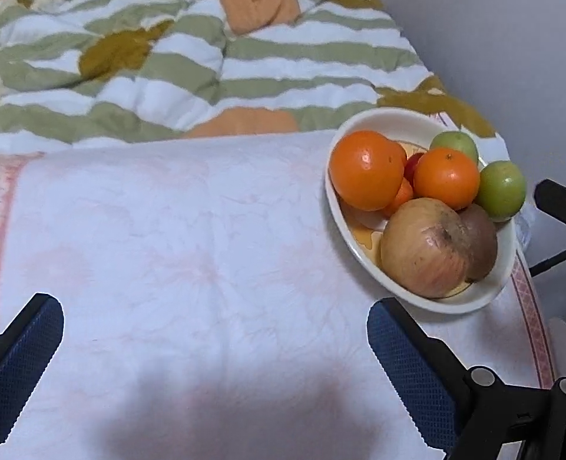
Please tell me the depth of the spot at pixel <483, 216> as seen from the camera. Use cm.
I'd estimate 27.7 cm.
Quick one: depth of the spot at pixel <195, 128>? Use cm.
Looks like 53.1 cm.
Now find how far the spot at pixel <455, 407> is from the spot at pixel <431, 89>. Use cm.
About 66.3 cm, straight-line.
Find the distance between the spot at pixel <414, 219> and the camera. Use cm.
Somewhere near 23.7 cm.
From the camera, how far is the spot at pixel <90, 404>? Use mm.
That's 192 mm.
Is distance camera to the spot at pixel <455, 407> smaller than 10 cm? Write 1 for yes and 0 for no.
1
